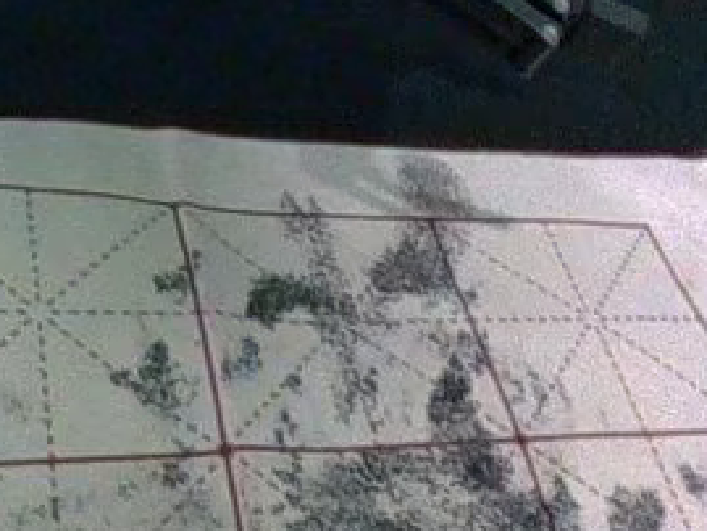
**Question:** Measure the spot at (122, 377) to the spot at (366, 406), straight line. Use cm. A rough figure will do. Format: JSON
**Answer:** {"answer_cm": 8}

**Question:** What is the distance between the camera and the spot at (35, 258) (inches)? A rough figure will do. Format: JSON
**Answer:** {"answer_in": 13}

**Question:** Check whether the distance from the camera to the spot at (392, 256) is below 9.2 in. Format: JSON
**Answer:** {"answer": false}

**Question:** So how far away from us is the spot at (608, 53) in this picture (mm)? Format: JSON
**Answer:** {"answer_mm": 312}

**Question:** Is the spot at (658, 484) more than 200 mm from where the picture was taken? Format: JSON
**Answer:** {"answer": true}

